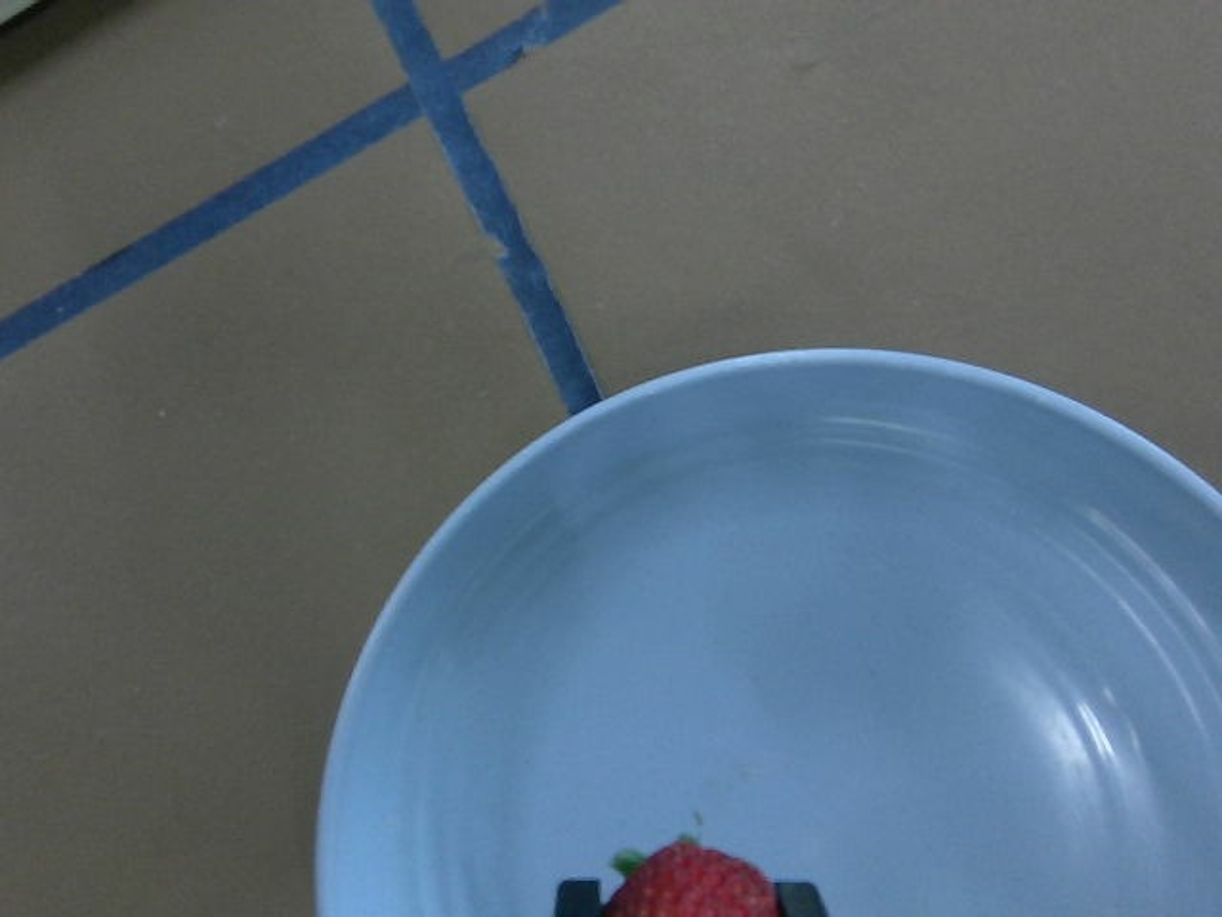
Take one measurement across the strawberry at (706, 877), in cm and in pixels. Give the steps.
True size ≈ 2.2 cm
Endpoints: (627, 877), (764, 877)
Apparent size = 764 − 627 = 137 px
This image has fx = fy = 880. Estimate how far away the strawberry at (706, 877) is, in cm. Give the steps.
Depth = focal length × true size / apparent size = 880 × 2.2 / 137 = 14.1 cm
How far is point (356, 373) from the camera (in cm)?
21.5
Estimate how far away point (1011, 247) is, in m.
0.192
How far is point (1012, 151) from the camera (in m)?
0.194
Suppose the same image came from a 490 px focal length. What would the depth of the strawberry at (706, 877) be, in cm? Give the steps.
Depth = focal length × true size / apparent size = 490 × 2.2 / 137 = 7.9 cm
